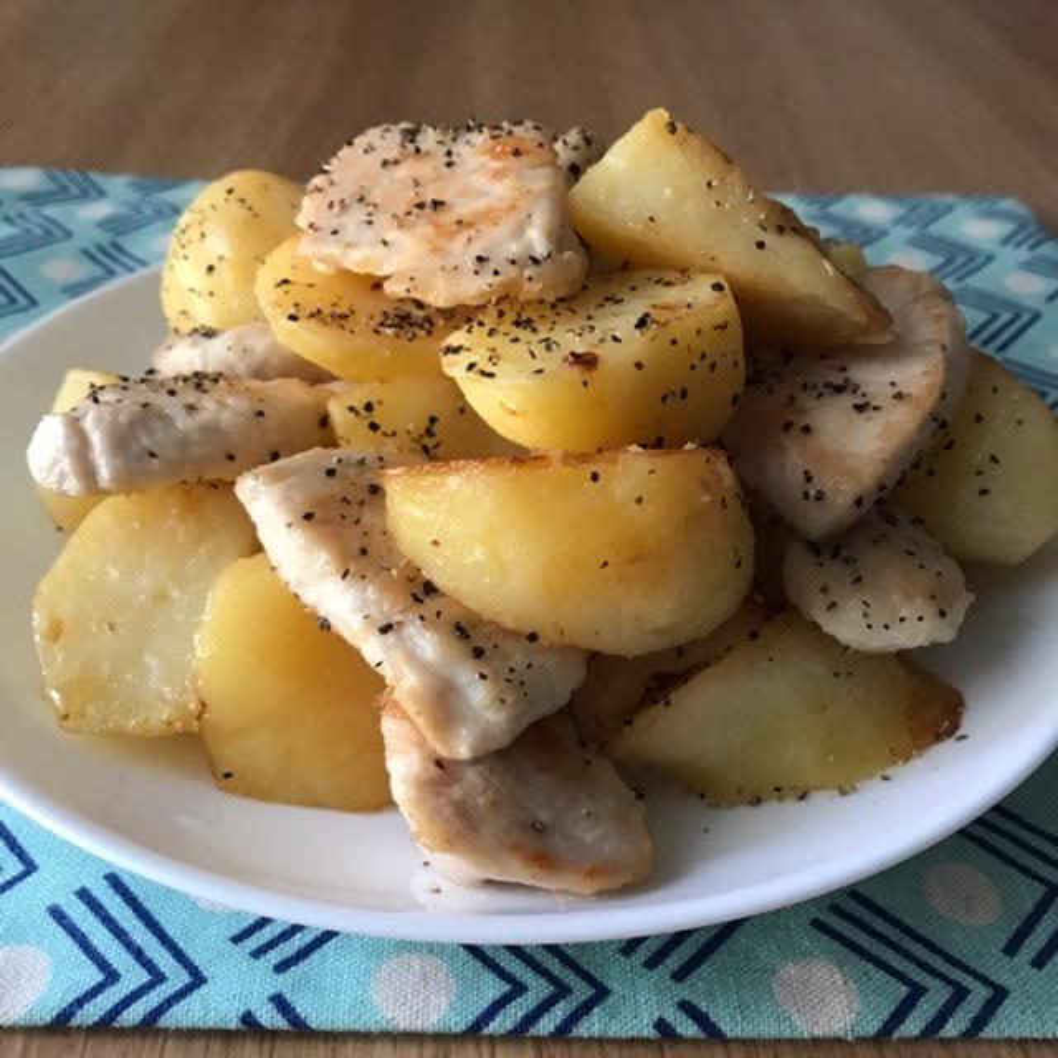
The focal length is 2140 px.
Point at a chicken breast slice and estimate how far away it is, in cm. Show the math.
Location: (400, 605)
Edges: (258, 470), (523, 728)
Span in the image = sqrt((523 - 258)^2 + (728 - 470)^2) = 370 px
Actual span: about 6.3 cm
Distance = focal length * actual span / span in the image = 2140 * 6.3 / 370 = 36.4 cm
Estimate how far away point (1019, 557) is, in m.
0.416
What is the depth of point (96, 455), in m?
0.397
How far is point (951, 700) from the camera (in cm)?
39.1
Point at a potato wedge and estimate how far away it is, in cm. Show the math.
Location: (581, 544)
Edges: (389, 524), (749, 561)
Span in the image = sqrt((749 - 389)^2 + (561 - 524)^2) = 362 px
Actual span: about 6.2 cm
Distance = focal length * actual span / span in the image = 2140 * 6.2 / 362 = 36.7 cm
